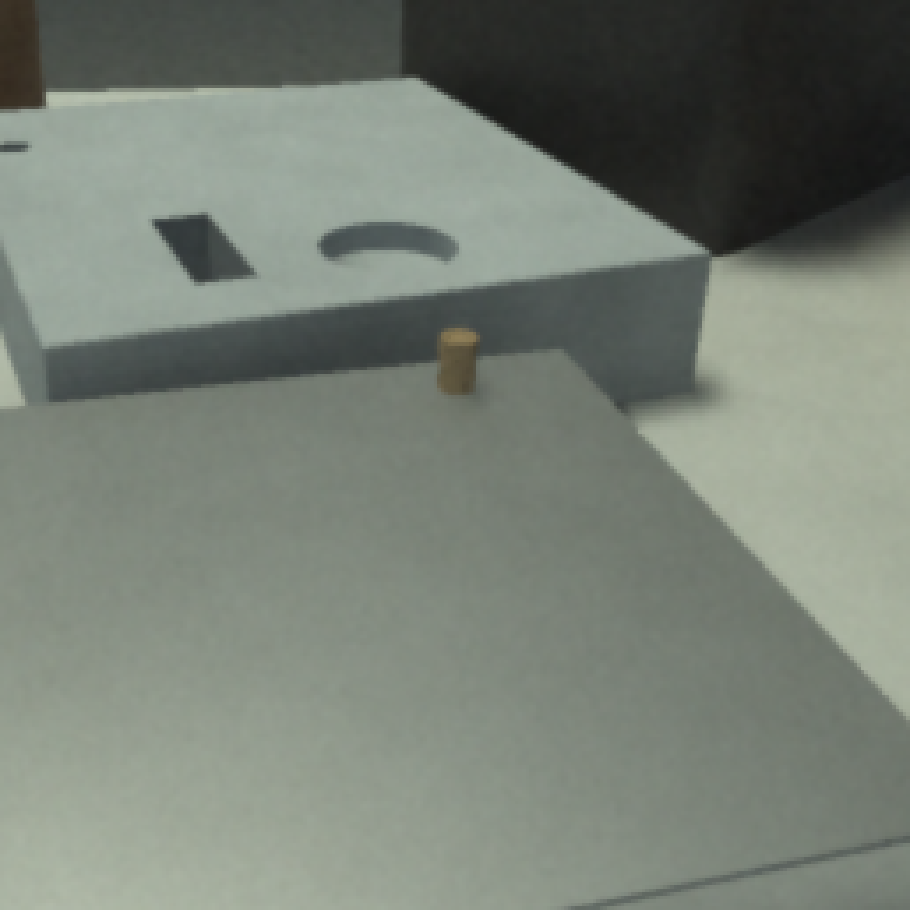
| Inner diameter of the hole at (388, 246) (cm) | 3.0 |
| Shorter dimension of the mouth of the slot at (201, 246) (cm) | 1.3 |
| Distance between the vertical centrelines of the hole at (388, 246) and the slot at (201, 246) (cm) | 4.0 |
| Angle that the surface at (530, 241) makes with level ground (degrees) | 0 |
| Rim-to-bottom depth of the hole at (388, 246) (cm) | 0.7 |
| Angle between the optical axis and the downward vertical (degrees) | 60 |
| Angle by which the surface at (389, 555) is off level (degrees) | 0 |
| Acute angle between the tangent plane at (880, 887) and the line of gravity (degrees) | 0 |
